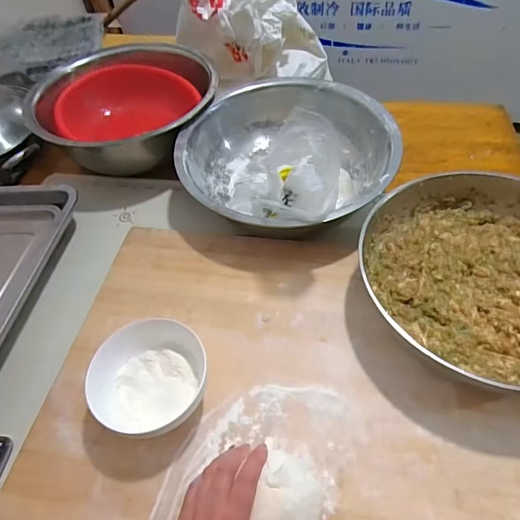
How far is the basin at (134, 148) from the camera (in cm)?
81.5
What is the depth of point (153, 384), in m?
0.431
